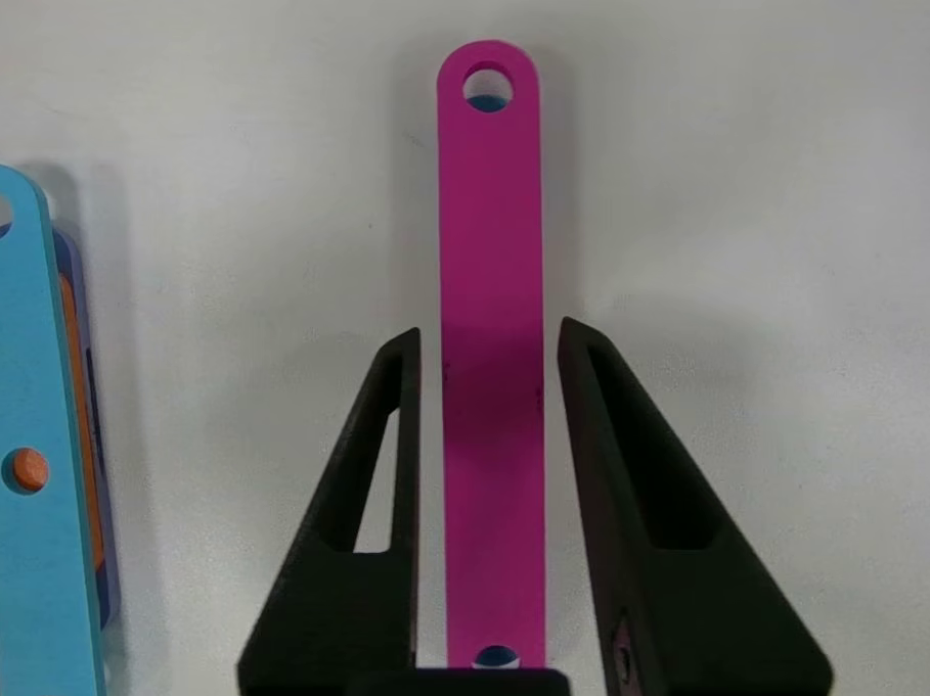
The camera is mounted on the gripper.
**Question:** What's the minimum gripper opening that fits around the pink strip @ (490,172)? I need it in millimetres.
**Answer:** 19 mm

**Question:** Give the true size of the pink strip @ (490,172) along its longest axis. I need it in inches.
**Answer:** 4.5 in

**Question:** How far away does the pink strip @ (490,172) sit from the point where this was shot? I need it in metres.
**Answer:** 0.125 m

